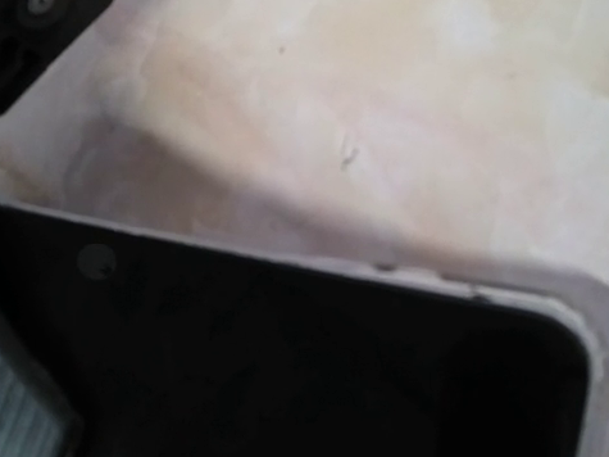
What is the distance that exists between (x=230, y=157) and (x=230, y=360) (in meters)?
0.06

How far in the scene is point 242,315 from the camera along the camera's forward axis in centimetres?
11.5

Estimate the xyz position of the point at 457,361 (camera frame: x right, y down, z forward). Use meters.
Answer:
(0.025, 0.021, 0.103)

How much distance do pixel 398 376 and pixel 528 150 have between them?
49 millimetres

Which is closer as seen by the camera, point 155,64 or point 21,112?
point 155,64

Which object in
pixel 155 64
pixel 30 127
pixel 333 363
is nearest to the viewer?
pixel 333 363

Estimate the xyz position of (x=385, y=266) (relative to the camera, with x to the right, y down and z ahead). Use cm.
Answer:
(1.6, 0.7, 12.9)

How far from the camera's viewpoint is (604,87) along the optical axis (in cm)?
11.4

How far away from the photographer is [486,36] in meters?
0.13

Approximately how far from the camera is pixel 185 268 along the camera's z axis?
0.393 feet

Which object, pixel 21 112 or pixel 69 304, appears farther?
pixel 21 112

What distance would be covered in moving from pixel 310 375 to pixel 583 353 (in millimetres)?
45

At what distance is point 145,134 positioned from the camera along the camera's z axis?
0.17 m

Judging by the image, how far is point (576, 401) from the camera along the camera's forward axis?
97mm

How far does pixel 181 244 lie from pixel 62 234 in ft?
0.09

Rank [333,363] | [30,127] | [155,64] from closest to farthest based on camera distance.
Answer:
[333,363], [155,64], [30,127]

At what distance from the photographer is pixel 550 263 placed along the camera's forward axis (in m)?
0.11

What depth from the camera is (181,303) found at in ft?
0.39

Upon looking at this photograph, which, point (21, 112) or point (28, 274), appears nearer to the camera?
point (28, 274)

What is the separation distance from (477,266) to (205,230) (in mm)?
66

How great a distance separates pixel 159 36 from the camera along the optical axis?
18.1 cm

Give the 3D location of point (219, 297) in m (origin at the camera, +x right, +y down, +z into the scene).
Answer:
(-0.015, 0.012, 0.117)

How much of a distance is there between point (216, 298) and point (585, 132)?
7.4 cm
